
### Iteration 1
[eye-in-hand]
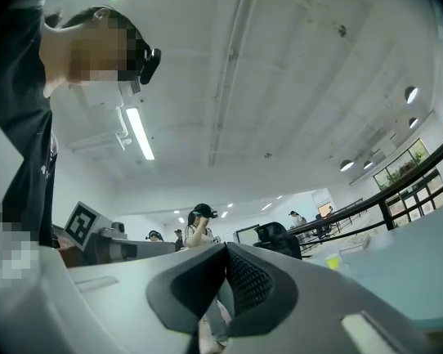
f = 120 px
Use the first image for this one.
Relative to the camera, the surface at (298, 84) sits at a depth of 2.20 m.
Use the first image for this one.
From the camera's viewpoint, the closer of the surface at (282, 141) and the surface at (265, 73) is the surface at (265, 73).

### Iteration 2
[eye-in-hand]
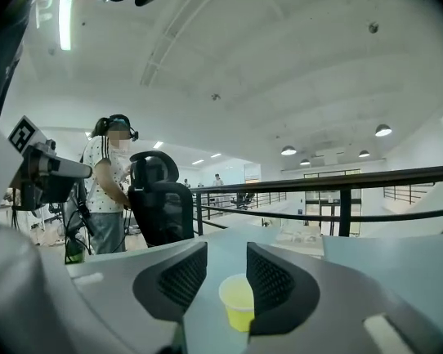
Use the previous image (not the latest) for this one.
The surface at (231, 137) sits 3.34 m from the camera.
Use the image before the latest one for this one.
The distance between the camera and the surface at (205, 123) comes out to 2.65 m.
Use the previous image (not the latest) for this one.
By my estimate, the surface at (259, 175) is 4.09 m from the camera.
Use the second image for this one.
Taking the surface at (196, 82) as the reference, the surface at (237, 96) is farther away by 0.57 m.
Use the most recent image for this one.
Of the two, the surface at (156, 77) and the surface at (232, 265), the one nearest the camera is the surface at (232, 265).
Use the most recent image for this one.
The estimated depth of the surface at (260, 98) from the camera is 3.24 m.
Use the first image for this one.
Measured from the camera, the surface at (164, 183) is 3.47 m away.
